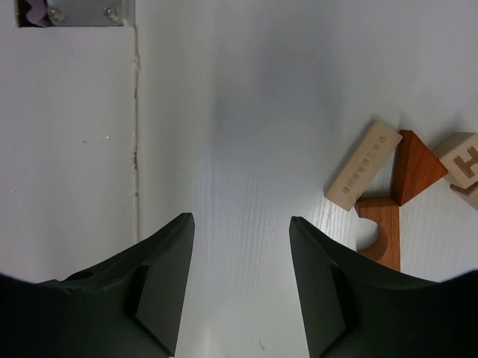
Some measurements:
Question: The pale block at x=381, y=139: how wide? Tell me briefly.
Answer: The pale block at x=381, y=139 has a width of 2.4 centimeters.

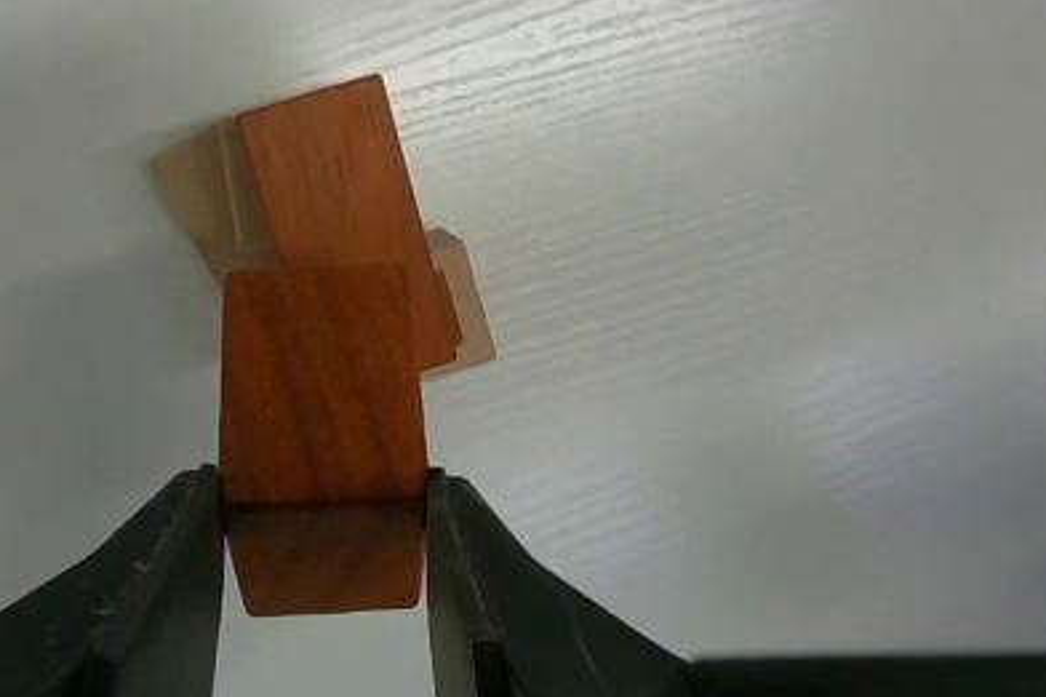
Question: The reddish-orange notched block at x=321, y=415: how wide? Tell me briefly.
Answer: The reddish-orange notched block at x=321, y=415 has a width of 2.8 centimeters.

